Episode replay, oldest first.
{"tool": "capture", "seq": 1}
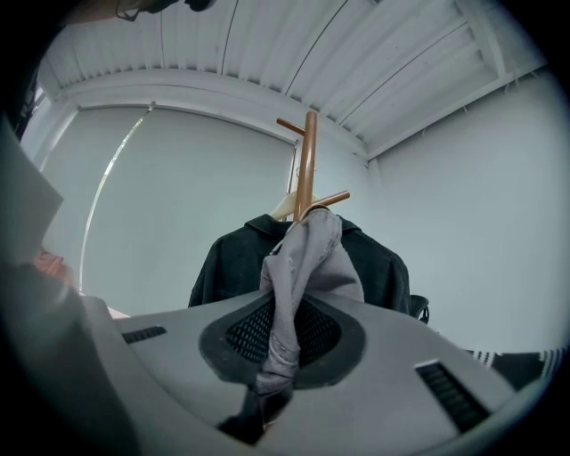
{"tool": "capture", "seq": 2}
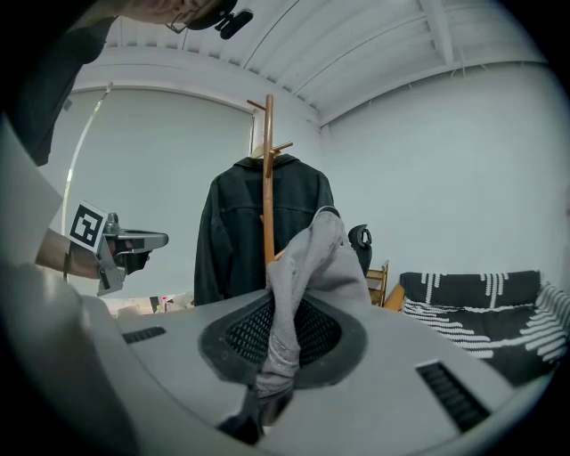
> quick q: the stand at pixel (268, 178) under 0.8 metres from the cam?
Yes
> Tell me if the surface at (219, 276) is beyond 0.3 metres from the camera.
Yes
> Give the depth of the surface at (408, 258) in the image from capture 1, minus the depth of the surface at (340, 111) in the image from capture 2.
-0.45 metres
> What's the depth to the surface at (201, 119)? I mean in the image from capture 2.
Approximately 1.12 metres
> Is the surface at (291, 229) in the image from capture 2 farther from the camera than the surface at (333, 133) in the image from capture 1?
No
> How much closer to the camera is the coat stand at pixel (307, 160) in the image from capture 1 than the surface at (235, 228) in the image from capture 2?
0.16 metres
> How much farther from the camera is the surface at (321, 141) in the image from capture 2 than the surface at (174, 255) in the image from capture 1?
1.13 metres
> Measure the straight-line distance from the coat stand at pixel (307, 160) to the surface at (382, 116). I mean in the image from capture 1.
Approximately 1.96 metres
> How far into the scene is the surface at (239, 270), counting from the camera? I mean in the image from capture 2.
Approximately 0.45 metres
